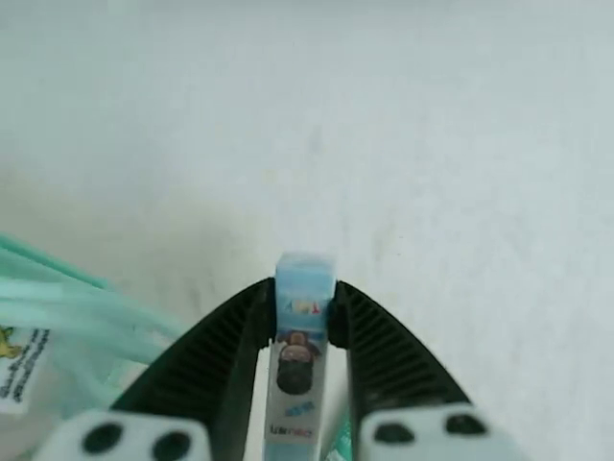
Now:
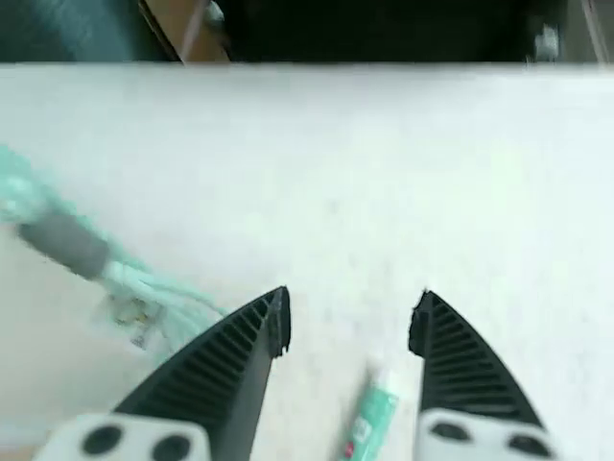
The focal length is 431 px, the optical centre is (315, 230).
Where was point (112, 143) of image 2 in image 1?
[26, 57]
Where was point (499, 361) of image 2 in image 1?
on the gripper
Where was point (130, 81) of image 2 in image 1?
out of view
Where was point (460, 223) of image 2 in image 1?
[475, 197]
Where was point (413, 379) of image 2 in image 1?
hidden
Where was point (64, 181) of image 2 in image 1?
out of view
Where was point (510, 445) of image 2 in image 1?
on the gripper
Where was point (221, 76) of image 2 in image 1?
out of view
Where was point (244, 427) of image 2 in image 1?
on the gripper
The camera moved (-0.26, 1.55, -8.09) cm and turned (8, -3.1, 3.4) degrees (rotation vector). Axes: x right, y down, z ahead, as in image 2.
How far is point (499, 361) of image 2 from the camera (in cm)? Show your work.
Match in image 1: it moves with the camera, so can't triangulate
Depth: about 9.8 cm
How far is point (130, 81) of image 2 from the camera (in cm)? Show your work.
Match in image 1: out of view, so can't triangulate
Depth: about 46.1 cm
